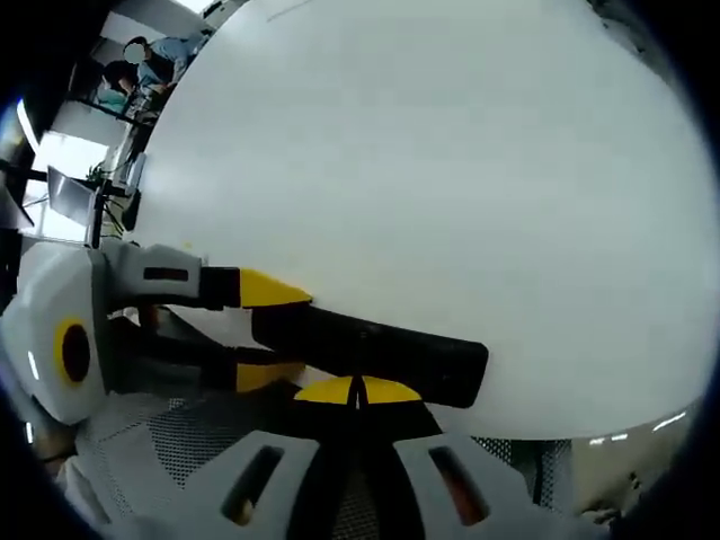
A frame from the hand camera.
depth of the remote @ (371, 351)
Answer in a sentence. Looking through the camera, the remote @ (371, 351) is about 5.2 inches away.
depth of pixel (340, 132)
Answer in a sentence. Looking through the camera, pixel (340, 132) is about 6.2 inches away.
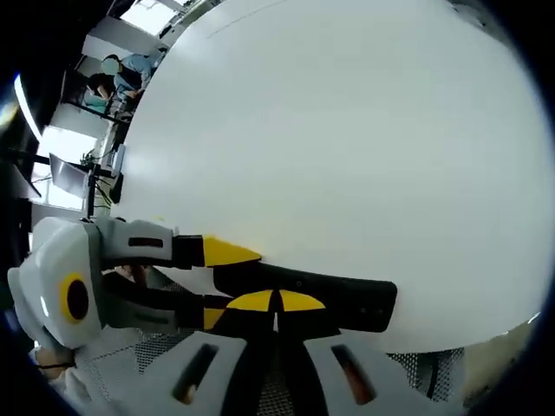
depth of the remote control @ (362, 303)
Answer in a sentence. Looking through the camera, the remote control @ (362, 303) is about 3.8 inches away.
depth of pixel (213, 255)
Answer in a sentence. Looking through the camera, pixel (213, 255) is about 4.8 inches away.
